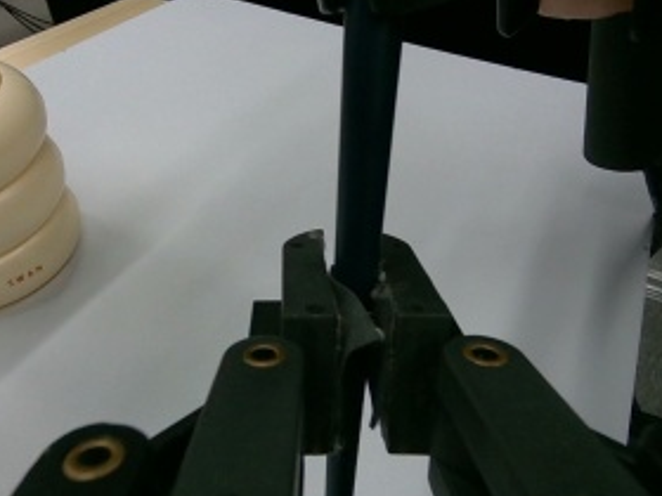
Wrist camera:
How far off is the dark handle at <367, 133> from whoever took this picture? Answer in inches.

Close to 3.0in.

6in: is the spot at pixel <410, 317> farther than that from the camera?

No

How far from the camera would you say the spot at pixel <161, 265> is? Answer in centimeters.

Around 28.2cm.

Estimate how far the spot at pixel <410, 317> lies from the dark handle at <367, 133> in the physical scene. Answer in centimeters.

Roughly 2.8cm in a straight line.

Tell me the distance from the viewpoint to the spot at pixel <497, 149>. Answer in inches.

The depth is 15.5in.

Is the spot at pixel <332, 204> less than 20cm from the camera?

No

